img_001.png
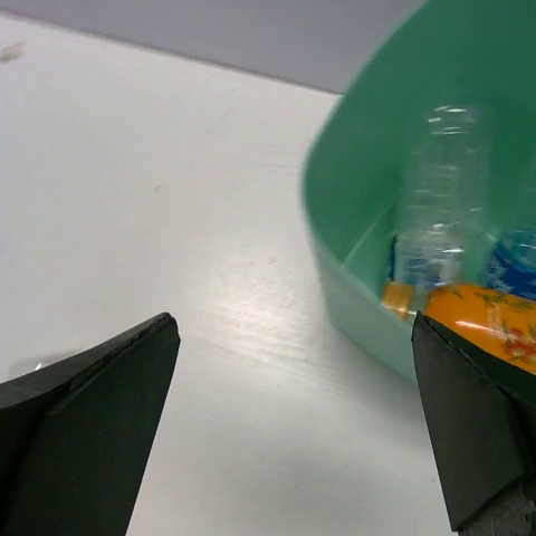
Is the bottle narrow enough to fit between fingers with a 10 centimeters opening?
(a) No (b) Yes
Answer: b
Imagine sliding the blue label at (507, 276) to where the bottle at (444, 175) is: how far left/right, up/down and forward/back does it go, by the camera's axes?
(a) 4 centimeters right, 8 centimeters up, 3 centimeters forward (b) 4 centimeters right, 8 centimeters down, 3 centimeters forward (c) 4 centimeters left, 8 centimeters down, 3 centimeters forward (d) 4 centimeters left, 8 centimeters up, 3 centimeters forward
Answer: d
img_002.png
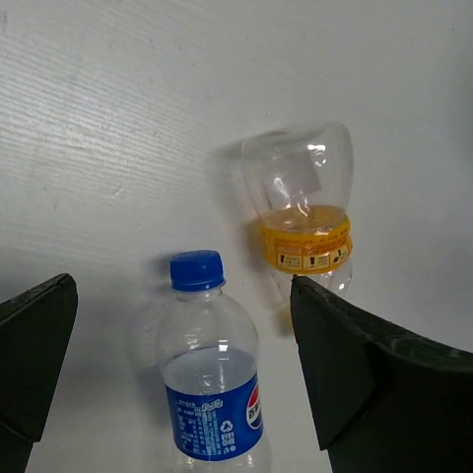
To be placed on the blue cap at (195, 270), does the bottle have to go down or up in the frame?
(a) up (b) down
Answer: a
